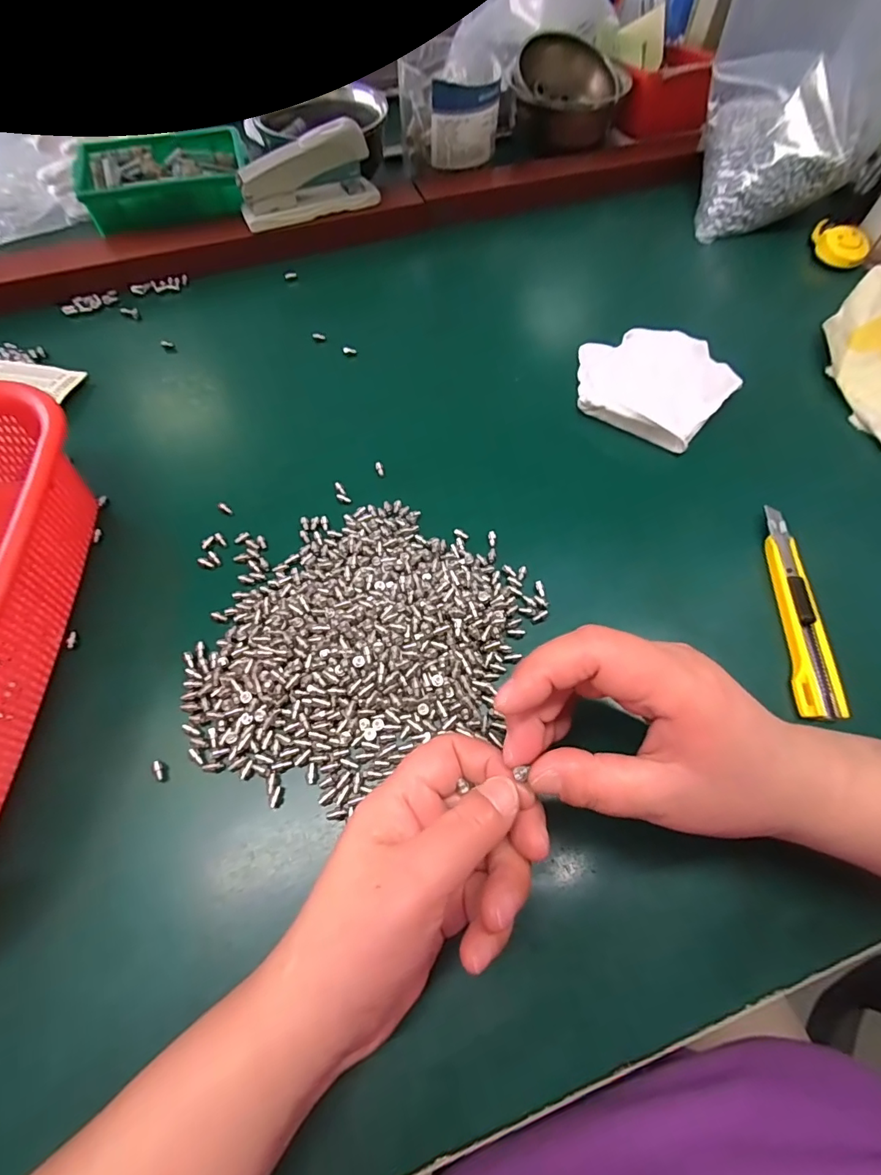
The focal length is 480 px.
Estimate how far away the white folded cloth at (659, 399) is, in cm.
36.6
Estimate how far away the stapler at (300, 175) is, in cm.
42.6
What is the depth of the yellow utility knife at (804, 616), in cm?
28.5
